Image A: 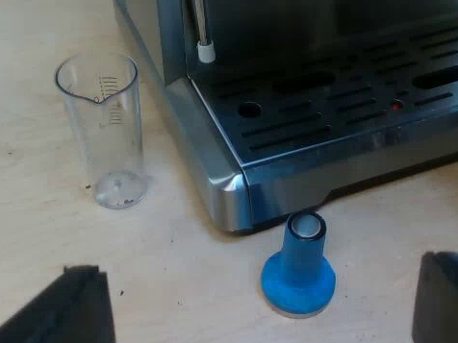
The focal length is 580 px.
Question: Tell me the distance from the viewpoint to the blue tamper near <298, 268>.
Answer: 36.5cm.

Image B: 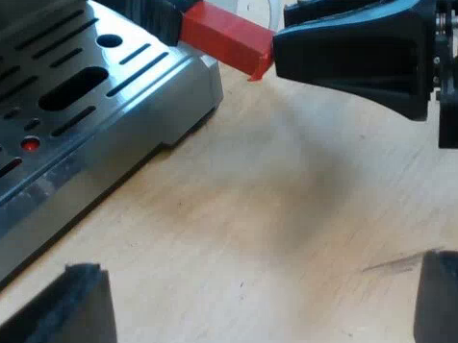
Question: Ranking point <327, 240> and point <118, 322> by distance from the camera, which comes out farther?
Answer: Point <327, 240>.

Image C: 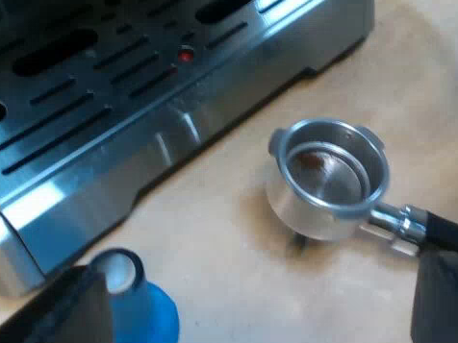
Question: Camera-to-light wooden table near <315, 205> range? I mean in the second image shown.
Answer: 41.6cm.

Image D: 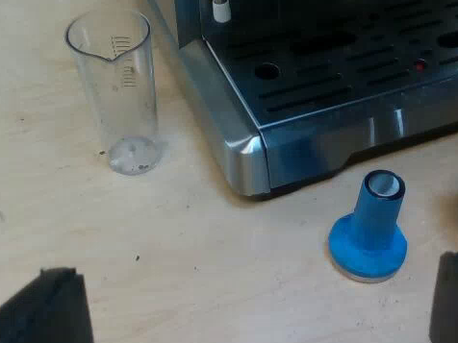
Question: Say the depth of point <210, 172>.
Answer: 44.0cm.

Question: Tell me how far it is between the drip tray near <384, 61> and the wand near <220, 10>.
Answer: 12.8cm.

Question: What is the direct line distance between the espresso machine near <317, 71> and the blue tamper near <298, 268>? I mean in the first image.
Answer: 18.8cm.

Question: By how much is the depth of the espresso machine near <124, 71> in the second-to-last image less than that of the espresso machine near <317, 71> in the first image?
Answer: 14.1cm.

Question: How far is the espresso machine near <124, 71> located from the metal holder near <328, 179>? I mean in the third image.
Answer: 13.3cm.

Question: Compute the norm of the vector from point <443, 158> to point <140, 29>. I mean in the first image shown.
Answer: 28.3cm.

